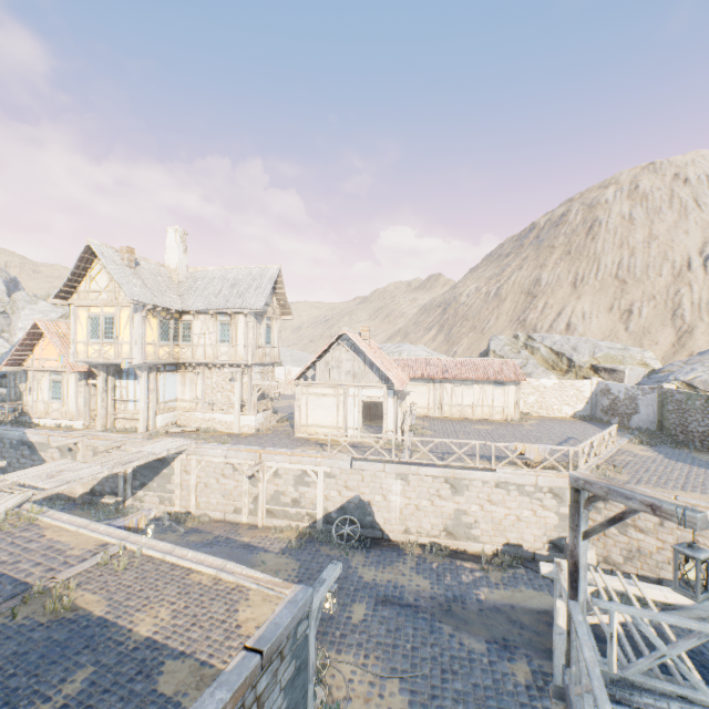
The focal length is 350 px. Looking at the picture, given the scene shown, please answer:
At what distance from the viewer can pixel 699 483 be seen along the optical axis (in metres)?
13.6

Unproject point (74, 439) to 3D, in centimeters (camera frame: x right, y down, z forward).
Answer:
(-1412, 428, 1789)

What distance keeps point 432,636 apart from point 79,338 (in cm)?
2067

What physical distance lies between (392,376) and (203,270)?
14021mm

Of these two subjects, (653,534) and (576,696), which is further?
(653,534)

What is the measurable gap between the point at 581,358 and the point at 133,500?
34.3 m

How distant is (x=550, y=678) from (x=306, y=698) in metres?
6.23

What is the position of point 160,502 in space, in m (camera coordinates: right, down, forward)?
(-9.63, 7.33, 17.56)

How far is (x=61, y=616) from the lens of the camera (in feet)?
20.5

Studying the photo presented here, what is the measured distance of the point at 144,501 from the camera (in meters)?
17.7

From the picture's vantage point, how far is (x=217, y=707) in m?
4.69

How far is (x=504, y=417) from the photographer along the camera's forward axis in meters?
26.3

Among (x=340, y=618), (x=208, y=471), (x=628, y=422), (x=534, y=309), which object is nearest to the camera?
(x=340, y=618)

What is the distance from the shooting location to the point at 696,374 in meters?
22.3

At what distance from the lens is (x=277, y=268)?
71.3 ft

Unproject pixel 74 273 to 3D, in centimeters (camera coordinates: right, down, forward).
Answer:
(-1407, -409, 1783)

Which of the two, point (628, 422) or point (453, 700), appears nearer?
point (453, 700)

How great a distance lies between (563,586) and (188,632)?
24.5 feet

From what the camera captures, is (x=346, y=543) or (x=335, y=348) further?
(x=335, y=348)

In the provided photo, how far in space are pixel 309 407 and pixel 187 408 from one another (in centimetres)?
777

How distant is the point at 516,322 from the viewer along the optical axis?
2372 inches

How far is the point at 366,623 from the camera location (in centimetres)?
1053

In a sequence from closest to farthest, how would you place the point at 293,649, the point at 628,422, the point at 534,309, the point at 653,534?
the point at 293,649 → the point at 653,534 → the point at 628,422 → the point at 534,309
